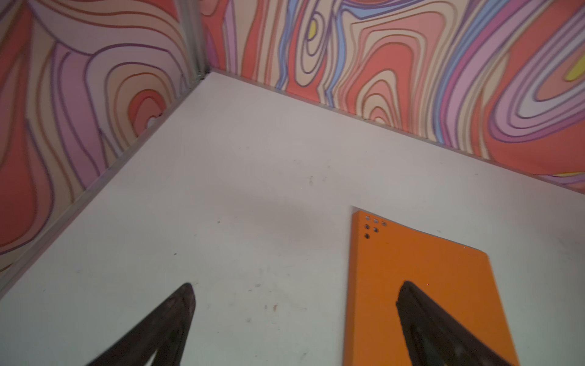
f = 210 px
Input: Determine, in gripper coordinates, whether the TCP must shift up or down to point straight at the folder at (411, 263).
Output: Down.
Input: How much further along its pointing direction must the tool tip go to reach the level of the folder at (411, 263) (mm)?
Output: 172 millimeters.
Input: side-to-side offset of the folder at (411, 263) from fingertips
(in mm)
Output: 188 millimeters right.
